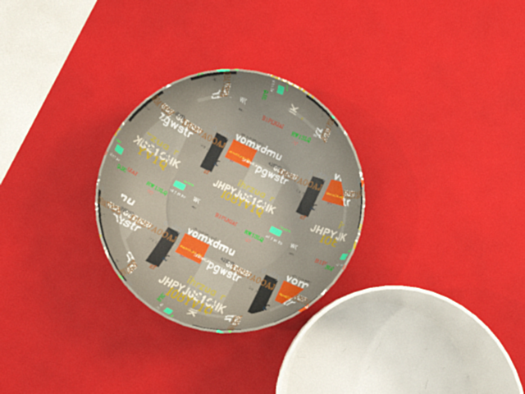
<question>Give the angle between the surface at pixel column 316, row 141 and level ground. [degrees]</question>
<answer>43°.</answer>
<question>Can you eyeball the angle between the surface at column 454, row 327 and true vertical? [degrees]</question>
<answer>12°.</answer>
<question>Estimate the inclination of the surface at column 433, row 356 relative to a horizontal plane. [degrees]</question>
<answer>0°.</answer>
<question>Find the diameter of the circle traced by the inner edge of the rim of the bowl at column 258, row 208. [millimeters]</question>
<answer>129 millimeters.</answer>
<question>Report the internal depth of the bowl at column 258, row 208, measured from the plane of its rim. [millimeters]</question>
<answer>32 millimeters.</answer>
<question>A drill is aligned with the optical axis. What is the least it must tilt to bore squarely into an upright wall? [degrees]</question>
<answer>78°.</answer>
